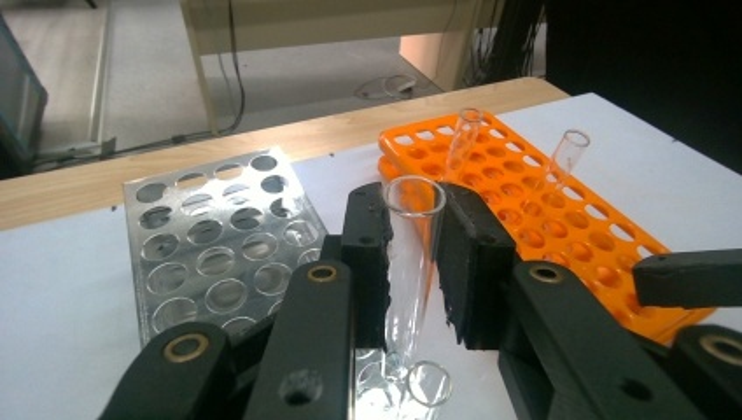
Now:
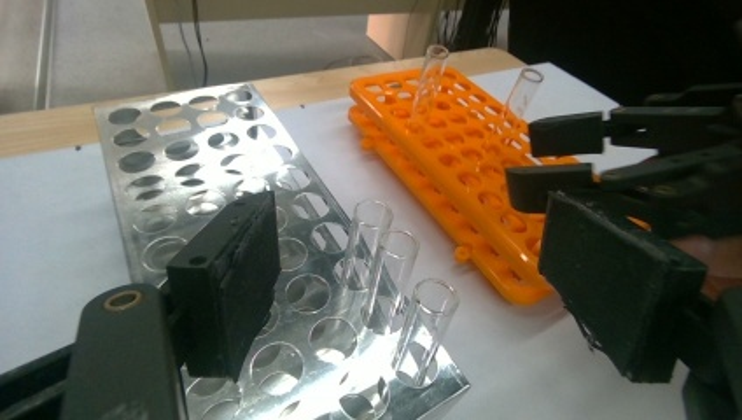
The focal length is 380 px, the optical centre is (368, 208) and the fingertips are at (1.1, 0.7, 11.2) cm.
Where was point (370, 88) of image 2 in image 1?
[400, 139]
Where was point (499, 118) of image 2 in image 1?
[542, 170]
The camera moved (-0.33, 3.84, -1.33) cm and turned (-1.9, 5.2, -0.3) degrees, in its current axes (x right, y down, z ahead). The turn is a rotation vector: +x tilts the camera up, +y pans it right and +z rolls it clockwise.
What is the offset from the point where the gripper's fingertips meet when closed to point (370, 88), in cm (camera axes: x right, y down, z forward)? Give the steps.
Same point in image 1: (400, 139)
Lens distortion: small
Without the rotation = (400, 139) rotated by (1.9, -5.2, 0.3) degrees = (366, 126)
Disparity in y = 126 - 88 = 38 px
Pixels from centre = 126 - 208 = -82 px
Depth = (focal length * move down - pixels from centre * move ahead) / disparity = (380 * 3.84 - (-82) * (-1.33)) / 38 = (1459.2 - 109.06) / 38 = 1350.14 / 38 = 35.5 cm
Right of the camera = (x - centre x) * depth / focal length = (370 - 368) * 35.5 / 380 = 0.2 cm
Down from the camera = (y - centre y) * depth / focal length = (88 - 208) * 35.5 / 380 = -11.2 cm
Offset = (right, down, depth) - fingertips = (0.2, -11.2, 35.5) - (1.1, 0.7, 11.2) = (-0.9, -11.9, 24.3) cm
Between the fingers? no
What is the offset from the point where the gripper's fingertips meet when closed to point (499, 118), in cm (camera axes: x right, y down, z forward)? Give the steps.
Same point in image 1: (542, 170)
Lens distortion: small
Without the rotation = (542, 170) rotated by (1.9, -5.2, 0.3) degrees = (503, 160)
Disparity in y = 160 - 118 = 42 px
Pixels from centre = 160 - 208 = -48 px
Depth = (focal length * move down - pixels from centre * move ahead) / disparity = (380 * 3.84 - (-48) * (-1.33)) / 42 = (1459.2 - 63.84) / 42 = 1395.36 / 42 = 33.2 cm
Right of the camera = (x - centre x) * depth / focal length = (499 - 368) * 33.2 / 380 = 11.4 cm
Down from the camera = (y - centre y) * depth / focal length = (118 - 208) * 33.2 / 380 = -7.9 cm
Offset = (right, down, depth) - fingertips = (11.4, -7.9, 33.2) - (1.1, 0.7, 11.2) = (10.3, -8.6, 22.0) cm
Between the fingers? no
